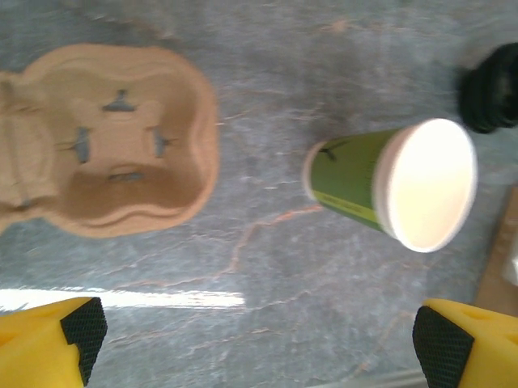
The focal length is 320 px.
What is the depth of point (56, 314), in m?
0.077
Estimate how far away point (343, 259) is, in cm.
33.4
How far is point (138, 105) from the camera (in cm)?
21.5
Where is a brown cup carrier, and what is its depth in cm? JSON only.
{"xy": [108, 131], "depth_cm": 21.0}
